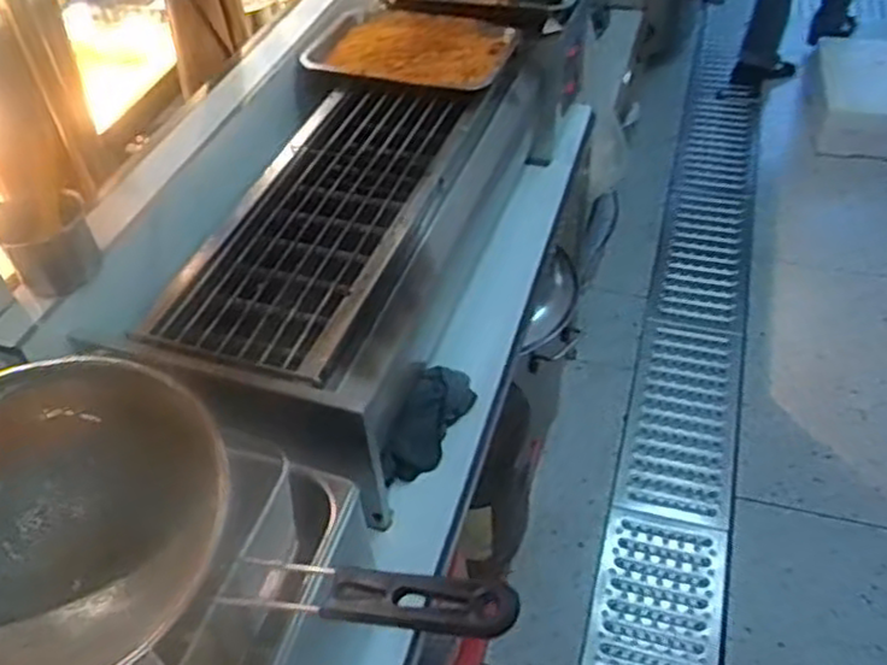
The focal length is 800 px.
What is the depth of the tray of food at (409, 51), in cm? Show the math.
Edges: (320, 36), (508, 60)
Real size ≈ 28.7 cm
Size in pixels = sqrt((508 - 320)^2 + (60 - 36)^2) = 190 px
Distance from the camera = focal length * real size / size in pixels = 800 * 28.7 / 190 = 120.8 cm
